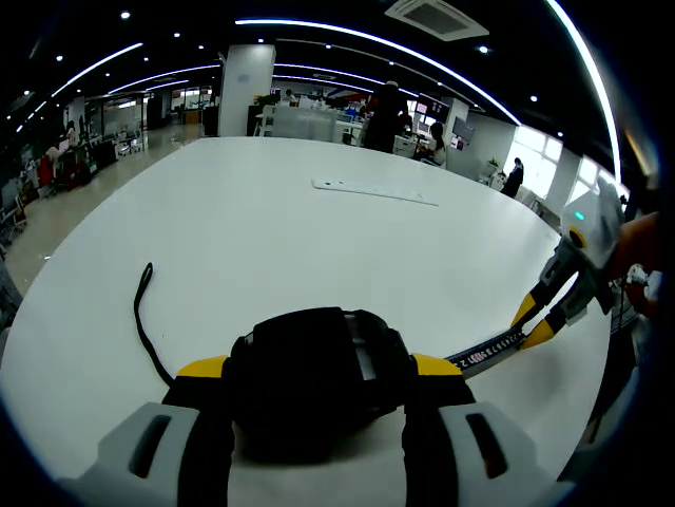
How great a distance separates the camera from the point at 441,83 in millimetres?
4015

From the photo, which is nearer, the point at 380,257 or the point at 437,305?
the point at 437,305

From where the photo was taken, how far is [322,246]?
0.851ft

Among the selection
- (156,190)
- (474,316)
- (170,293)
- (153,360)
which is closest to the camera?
(153,360)

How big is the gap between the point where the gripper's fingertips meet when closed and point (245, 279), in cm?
12.1

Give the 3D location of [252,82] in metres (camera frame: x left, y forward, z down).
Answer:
(1.721, 3.764, -4.035)

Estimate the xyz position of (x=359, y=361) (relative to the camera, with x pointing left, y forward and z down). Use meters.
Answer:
(-0.010, 0.067, 0.034)

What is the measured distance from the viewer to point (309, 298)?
0.195 meters

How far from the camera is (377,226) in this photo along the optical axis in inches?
12.79

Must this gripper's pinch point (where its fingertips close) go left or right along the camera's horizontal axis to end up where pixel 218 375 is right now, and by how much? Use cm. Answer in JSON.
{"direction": "left", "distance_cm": 5.1}

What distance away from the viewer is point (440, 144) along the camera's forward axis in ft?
8.425

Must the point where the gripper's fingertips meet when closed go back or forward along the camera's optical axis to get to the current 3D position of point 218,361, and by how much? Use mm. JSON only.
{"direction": "back", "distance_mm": 27}

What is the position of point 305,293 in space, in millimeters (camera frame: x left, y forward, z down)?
(20, 199, 32)

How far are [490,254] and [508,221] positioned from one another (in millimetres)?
443

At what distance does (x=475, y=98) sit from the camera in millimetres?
3943

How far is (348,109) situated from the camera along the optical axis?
4704mm

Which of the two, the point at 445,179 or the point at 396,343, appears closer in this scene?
the point at 396,343

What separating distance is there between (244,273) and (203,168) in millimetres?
377

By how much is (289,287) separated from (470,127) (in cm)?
486.1

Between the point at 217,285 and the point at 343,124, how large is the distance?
309.7 cm

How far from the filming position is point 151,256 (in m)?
0.192

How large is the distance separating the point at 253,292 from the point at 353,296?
9.2 centimetres

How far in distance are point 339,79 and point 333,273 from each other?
689.9 cm

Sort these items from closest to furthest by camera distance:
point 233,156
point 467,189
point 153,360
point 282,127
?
point 153,360 < point 233,156 < point 467,189 < point 282,127

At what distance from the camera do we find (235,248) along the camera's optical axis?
0.229 meters

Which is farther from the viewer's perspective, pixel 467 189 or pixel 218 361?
pixel 467 189

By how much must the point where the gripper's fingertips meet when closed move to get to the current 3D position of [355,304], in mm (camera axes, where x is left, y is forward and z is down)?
(-23, 82, -16)
